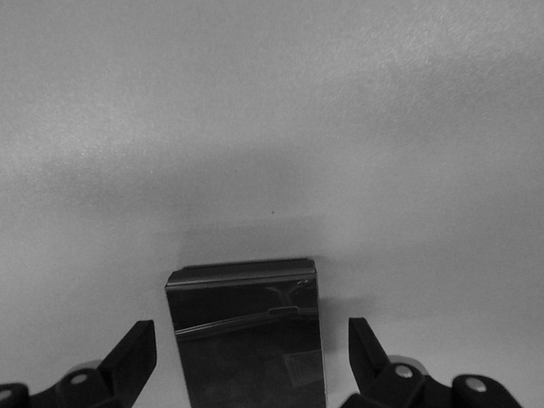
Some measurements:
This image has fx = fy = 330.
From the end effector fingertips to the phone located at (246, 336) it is 7 mm.
